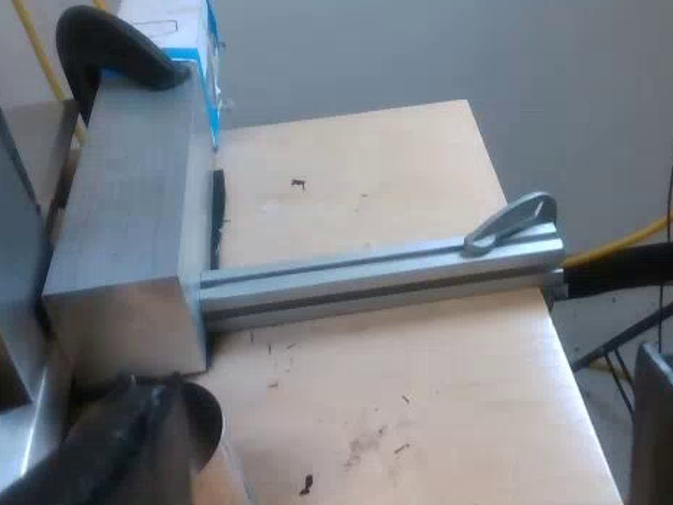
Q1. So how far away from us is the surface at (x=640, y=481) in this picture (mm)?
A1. 110mm

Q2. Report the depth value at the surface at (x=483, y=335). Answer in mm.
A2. 563mm

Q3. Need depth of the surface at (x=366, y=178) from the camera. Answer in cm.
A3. 73.1cm

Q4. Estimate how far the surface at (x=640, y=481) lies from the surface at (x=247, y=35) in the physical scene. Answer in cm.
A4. 115.7cm

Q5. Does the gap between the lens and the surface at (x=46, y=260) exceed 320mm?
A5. yes

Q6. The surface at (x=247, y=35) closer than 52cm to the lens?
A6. no

